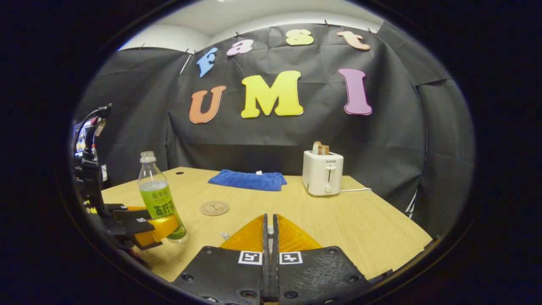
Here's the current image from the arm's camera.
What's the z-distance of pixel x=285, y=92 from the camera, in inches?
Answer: 25.7 inches
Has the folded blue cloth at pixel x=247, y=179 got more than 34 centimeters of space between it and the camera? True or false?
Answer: true
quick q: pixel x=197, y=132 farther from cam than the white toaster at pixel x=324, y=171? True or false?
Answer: true
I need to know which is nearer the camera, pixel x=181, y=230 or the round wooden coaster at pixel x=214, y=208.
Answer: pixel x=181, y=230
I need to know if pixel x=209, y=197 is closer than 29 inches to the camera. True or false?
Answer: true
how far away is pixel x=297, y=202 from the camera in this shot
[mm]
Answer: 404 millimeters
